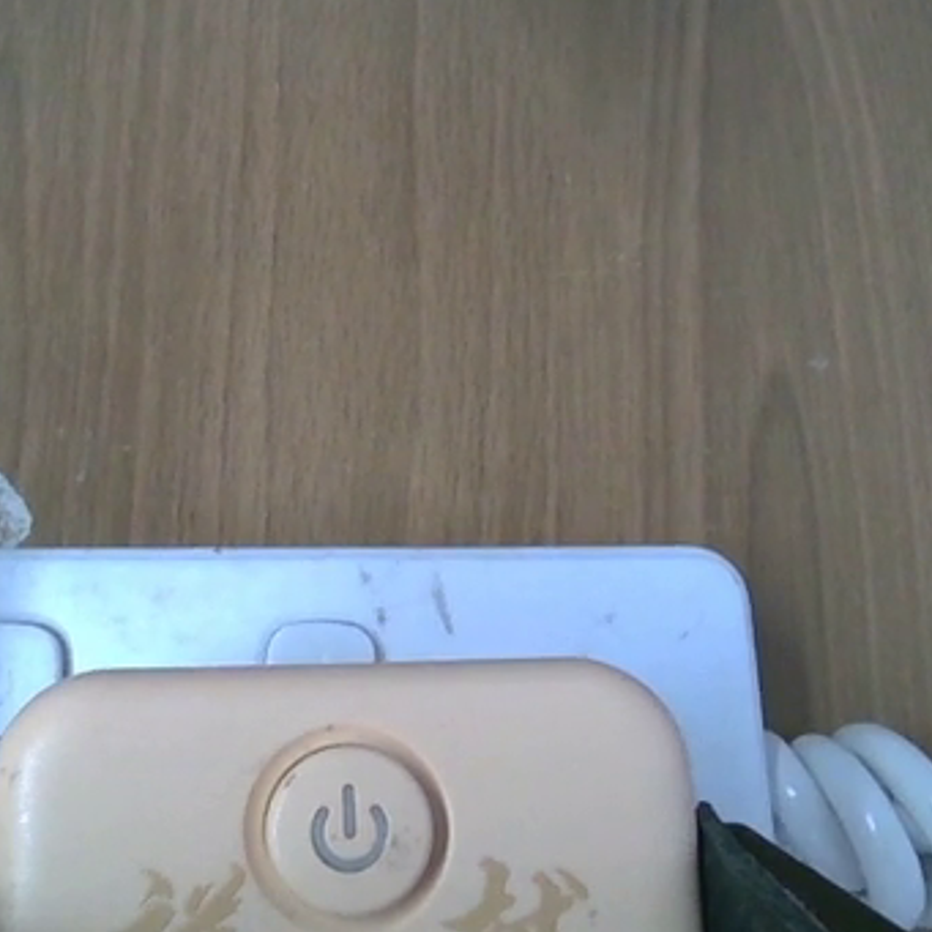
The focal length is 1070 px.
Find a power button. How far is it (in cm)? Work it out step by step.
Pixel: (353, 824)
Endpoints: (289, 768), (411, 889)
Apparent span = sqrt((411 - 289)^2 + (889 - 768)^2) = 172 px
Physical span: about 1.3 cm
Depth = focal length * physical span / apparent span = 1070 * 1.3 / 172 = 8.1 cm
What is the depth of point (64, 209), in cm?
19.2
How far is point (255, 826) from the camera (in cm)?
8.1
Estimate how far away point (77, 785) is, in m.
0.081
